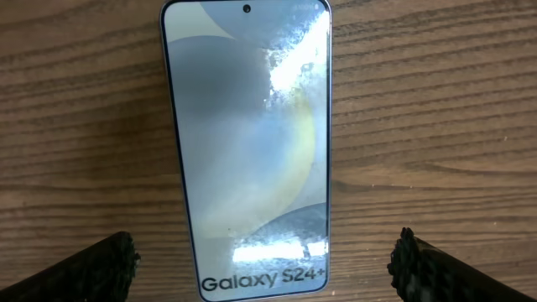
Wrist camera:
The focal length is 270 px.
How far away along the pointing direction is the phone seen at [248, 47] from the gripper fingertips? 2.3 inches
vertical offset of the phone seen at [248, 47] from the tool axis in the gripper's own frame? 2.4 inches up
